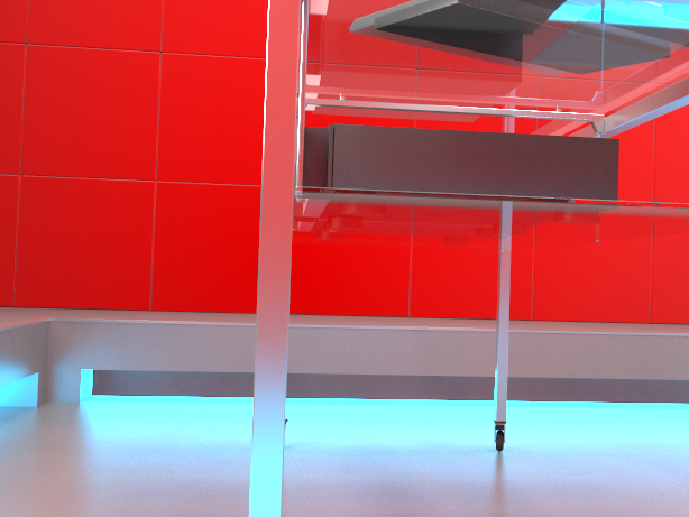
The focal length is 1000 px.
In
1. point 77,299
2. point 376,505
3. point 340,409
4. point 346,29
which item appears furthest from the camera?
point 77,299

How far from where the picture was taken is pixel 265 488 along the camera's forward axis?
777 mm

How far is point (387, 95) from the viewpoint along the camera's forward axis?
153cm

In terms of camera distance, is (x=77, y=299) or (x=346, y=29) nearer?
(x=346, y=29)

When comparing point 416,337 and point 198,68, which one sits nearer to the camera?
point 416,337

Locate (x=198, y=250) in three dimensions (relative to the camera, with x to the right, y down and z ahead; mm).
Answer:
(-562, -31, 3903)

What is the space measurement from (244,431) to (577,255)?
6.23 ft

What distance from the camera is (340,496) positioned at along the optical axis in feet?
6.06

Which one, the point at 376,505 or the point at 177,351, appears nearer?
the point at 376,505

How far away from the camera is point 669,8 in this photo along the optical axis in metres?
0.98

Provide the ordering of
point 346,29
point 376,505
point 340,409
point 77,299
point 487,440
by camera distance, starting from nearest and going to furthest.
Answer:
point 346,29 < point 376,505 < point 487,440 < point 340,409 < point 77,299

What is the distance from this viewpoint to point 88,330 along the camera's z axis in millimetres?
3086

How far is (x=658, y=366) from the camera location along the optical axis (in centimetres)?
319

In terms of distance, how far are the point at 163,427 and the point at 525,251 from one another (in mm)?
1867

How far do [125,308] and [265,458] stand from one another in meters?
3.20

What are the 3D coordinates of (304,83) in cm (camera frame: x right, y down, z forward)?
(-3, -15, 88)

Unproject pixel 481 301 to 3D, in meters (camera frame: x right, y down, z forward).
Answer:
(0.55, 0.17, 3.97)

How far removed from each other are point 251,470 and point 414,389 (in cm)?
260

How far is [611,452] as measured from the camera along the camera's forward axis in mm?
2366

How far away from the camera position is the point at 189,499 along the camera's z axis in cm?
180

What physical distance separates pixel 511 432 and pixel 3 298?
6.96 feet

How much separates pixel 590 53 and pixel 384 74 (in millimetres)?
307

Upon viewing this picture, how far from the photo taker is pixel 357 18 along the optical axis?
1080mm
